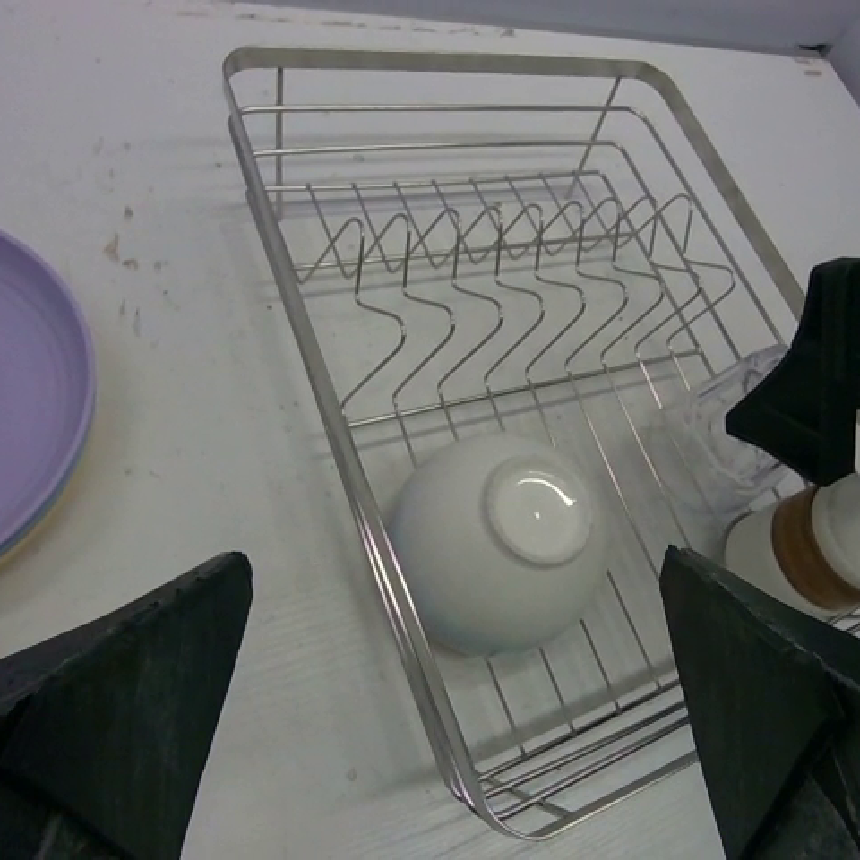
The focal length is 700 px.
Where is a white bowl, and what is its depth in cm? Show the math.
Position in the image: (498, 529)
Endpoints: (461, 442), (543, 641)
Size in the image = √((543 − 461)² + (641 − 442)²) = 215 px
Physical size ≈ 10.4 cm
Depth = focal length × physical size ÷ size in the image = 700 × 10.4 ÷ 215 = 33.9 cm
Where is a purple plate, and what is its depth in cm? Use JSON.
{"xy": [4, 339], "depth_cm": 33.5}
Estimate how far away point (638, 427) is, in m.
0.49
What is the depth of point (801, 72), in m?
0.80
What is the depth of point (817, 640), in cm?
9.3
